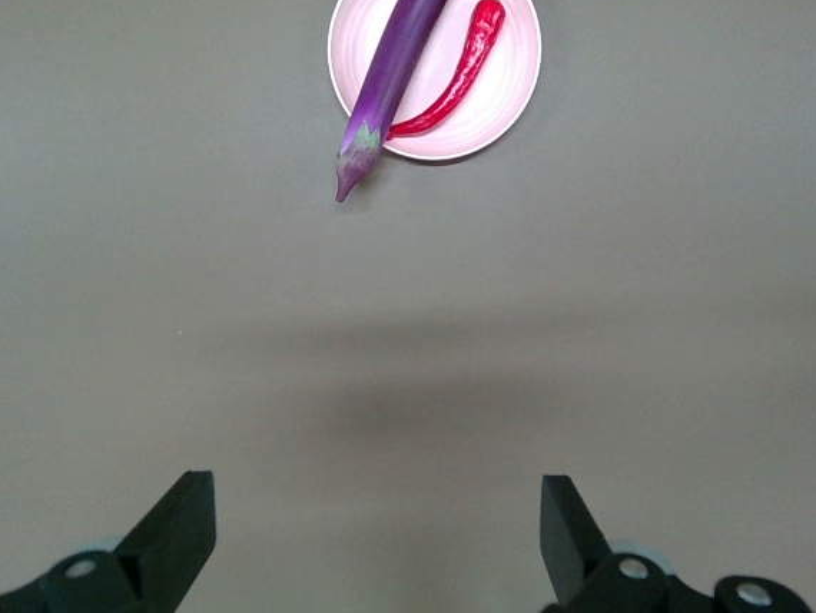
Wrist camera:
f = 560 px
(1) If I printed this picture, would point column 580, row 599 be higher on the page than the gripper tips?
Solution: No.
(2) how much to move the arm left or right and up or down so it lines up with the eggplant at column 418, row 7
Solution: 1.3 centimetres to the right and 26.9 centimetres up.
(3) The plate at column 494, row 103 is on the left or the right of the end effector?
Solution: Right.
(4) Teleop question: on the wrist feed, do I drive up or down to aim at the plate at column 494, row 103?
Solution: Up.
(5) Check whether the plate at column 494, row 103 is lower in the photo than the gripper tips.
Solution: No.
